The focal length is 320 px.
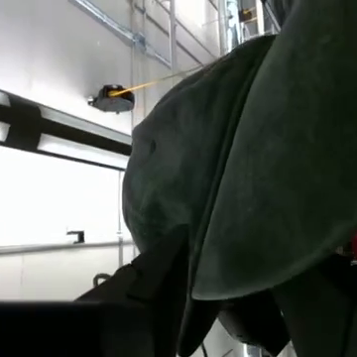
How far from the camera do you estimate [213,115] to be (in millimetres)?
108

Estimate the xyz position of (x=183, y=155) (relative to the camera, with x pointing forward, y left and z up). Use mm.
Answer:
(119, -2, 9)

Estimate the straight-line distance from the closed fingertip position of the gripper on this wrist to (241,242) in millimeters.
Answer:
18

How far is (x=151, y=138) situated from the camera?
0.133m

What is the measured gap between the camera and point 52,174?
2.272m

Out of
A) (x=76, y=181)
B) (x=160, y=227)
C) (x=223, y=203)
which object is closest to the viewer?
(x=223, y=203)

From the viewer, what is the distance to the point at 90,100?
2.605m

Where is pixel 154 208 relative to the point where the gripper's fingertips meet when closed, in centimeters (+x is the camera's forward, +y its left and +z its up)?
(2.1, 2.6, 0.7)

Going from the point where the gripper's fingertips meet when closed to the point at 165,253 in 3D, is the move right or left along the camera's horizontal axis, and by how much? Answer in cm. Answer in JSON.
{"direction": "left", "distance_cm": 2.0}

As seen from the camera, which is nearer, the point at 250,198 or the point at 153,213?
the point at 250,198

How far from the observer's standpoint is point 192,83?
12.0 cm

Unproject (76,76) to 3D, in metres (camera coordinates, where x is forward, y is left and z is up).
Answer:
(2.524, 0.785, 0.795)

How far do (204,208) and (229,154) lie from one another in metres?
0.022

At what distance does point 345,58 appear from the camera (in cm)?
7.3

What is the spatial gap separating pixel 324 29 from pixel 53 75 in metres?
2.572

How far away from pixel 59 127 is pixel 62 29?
1.401m

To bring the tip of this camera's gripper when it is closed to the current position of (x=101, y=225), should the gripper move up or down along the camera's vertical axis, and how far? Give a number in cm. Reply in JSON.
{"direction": "down", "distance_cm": 35.6}

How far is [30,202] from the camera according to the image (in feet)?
6.996

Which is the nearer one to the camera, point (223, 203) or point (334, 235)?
point (334, 235)

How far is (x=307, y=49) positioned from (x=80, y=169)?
8.230ft

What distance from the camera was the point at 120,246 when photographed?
2.727m

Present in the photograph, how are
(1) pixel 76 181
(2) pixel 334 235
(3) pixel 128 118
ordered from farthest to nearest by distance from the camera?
(3) pixel 128 118 → (1) pixel 76 181 → (2) pixel 334 235

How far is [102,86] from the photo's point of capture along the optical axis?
2706 mm

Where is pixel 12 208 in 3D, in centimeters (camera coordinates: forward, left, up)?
(203.8, 103.1, -18.8)

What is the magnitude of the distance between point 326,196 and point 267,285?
0.093 ft

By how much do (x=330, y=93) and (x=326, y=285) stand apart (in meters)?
0.045
